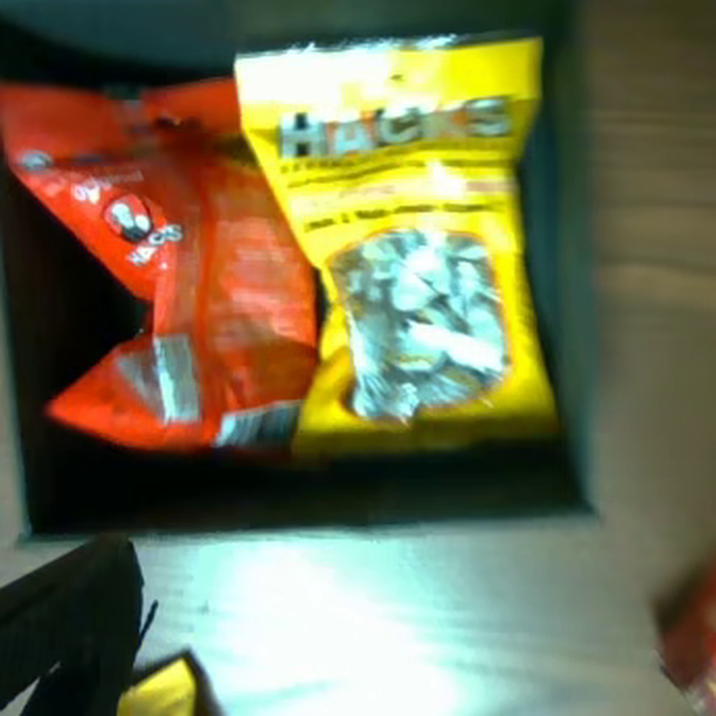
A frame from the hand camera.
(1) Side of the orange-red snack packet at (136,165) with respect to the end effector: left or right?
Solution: left
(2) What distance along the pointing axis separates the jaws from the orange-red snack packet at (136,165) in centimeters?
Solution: 17.5
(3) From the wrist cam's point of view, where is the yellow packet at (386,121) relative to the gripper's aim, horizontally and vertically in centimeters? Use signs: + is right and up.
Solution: (-2.9, +4.0)
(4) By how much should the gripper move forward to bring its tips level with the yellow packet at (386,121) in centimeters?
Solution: 19.2
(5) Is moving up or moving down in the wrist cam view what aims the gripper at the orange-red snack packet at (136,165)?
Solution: up
